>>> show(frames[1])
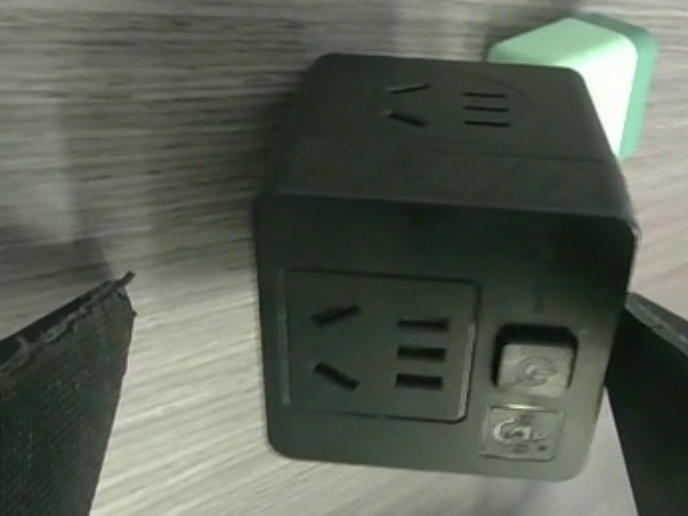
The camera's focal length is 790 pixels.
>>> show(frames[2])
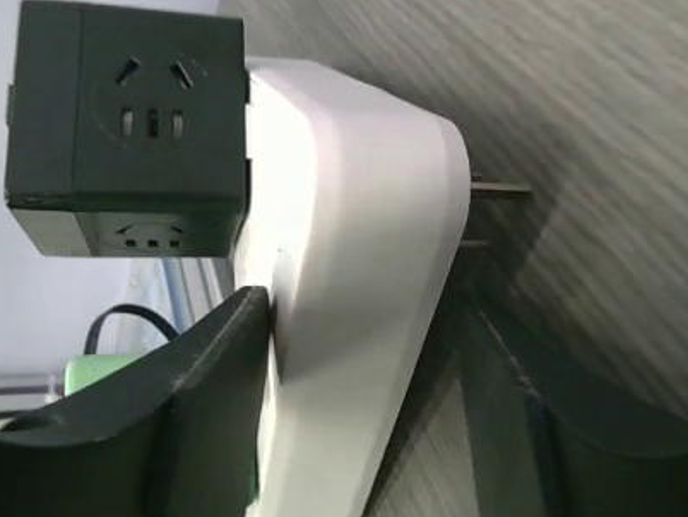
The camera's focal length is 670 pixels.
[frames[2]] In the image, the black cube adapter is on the left.
